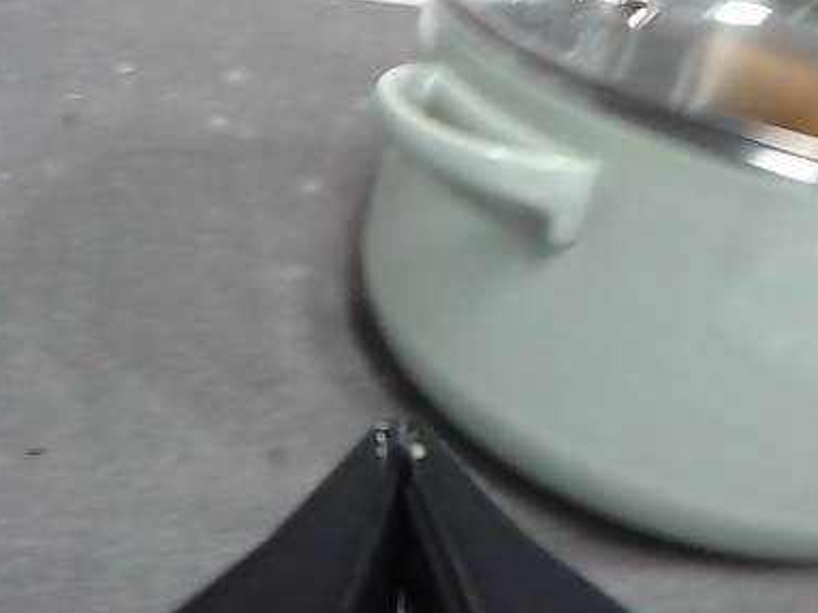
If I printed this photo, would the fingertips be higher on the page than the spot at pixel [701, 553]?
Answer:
yes
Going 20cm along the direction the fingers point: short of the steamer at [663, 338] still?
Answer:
no
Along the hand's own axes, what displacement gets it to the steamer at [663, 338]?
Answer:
right by 2.8in; down by 1.6in; forward by 4.7in
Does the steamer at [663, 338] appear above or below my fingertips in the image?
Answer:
above
